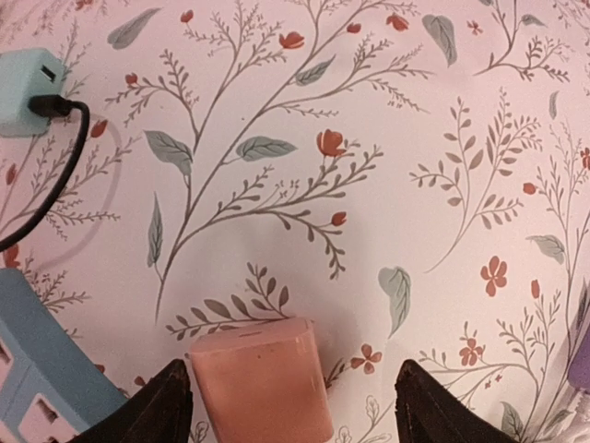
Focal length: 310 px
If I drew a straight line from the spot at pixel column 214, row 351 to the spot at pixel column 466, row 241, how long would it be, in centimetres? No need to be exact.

Roughly 11 centimetres

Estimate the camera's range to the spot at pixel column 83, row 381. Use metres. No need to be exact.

Roughly 0.10 metres

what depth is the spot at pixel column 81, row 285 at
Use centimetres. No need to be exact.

Roughly 11 centimetres

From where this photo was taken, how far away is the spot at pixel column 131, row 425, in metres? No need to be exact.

Roughly 0.06 metres

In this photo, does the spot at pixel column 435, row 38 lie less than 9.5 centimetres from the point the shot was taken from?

Nope

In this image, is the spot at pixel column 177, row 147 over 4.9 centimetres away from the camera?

Yep

